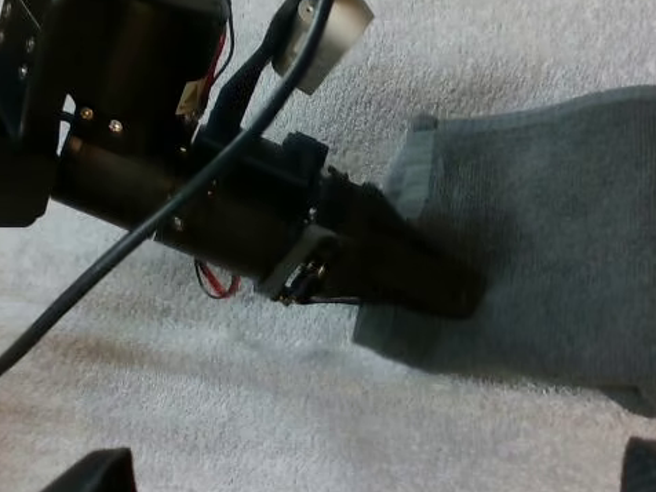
- point (x=257, y=32) camera distance: 56.6 cm.
- point (x=335, y=108) range from camera: 51.4 cm.
- point (x=349, y=349)–point (x=642, y=257) distance: 16.1 cm.
- Distance (point (x=257, y=32), point (x=10, y=430)): 31.6 cm.
- range to point (x=349, y=349): 46.5 cm.
- estimated 3D distance, point (x=295, y=223) to point (x=335, y=108): 17.6 cm.
- sensor-to-point (x=295, y=223) distance: 35.6 cm.
- camera range to point (x=160, y=0): 28.6 cm.
